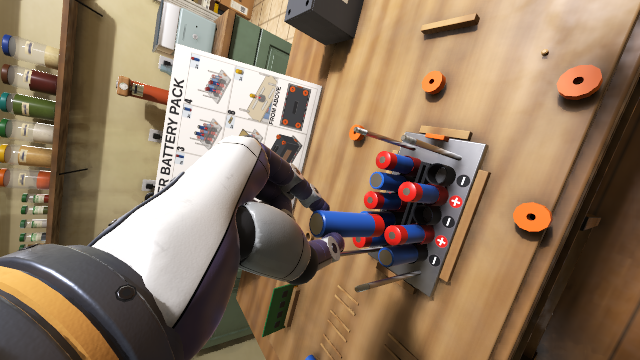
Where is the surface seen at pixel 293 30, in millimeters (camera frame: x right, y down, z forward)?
(-266, -1499, 2445)

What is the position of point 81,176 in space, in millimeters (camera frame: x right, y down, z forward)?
(-1491, -22, 1524)

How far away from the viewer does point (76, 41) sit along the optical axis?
135.4 cm

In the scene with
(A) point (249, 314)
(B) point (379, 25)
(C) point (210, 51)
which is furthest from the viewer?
(C) point (210, 51)

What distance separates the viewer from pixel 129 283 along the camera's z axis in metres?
0.058

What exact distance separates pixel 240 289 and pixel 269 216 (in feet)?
2.563

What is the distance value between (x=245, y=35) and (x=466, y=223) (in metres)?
1.406

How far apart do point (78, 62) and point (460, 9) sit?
6.345 feet

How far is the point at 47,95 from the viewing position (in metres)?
1.348

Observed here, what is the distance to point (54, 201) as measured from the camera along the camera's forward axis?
1330mm

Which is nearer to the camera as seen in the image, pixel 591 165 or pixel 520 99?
pixel 591 165

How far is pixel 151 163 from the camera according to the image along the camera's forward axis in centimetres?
172.0

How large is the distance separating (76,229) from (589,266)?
2.570m

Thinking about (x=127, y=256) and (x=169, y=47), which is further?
(x=169, y=47)

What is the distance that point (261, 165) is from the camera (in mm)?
125

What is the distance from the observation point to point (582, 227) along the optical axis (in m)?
0.481

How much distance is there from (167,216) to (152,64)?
197.0 cm

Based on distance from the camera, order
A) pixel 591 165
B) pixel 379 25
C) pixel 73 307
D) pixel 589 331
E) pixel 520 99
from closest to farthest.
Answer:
pixel 73 307 < pixel 591 165 < pixel 520 99 < pixel 379 25 < pixel 589 331

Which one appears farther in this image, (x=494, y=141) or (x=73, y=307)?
(x=494, y=141)

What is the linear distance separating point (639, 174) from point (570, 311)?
0.471 metres

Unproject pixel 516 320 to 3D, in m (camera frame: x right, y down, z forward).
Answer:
(0.198, 0.142, 0.246)

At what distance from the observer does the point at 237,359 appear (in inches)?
69.90

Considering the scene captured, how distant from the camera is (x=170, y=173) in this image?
20.77 inches
